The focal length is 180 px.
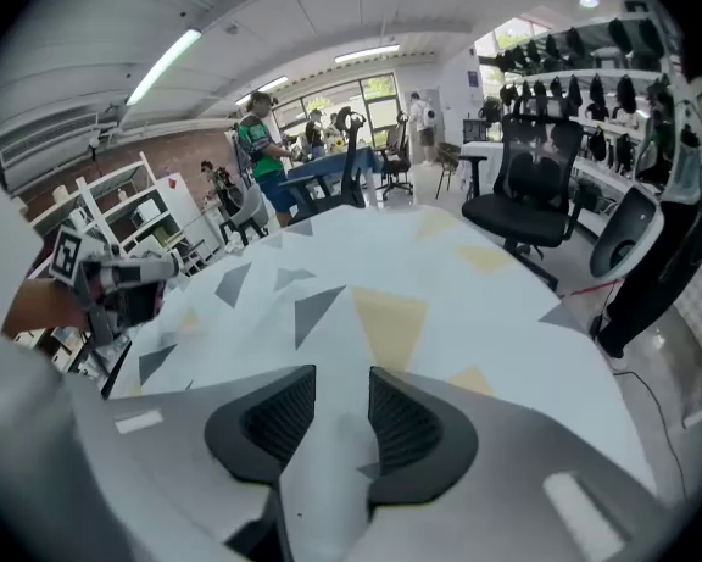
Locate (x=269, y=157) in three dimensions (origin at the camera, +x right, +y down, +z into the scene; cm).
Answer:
(-78.7, -121.1, 151.8)

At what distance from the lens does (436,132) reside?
3.76 m

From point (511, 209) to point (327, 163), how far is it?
4.806ft

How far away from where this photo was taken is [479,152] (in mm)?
1394

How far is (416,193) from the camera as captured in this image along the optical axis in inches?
96.78

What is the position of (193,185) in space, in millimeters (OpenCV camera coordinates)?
(-3427, -2085, 2983)

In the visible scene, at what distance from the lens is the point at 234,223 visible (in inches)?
55.43

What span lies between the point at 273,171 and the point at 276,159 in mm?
134

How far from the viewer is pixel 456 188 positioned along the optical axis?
2.33 meters

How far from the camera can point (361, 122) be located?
0.96m

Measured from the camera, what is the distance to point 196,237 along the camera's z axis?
254.1cm

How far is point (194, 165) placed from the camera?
9.691 feet

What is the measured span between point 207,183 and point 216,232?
1621 mm

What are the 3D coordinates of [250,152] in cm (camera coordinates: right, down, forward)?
(-97.1, -125.1, 144.1)

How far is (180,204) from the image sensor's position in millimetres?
2232

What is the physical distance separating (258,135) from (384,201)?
5.696ft
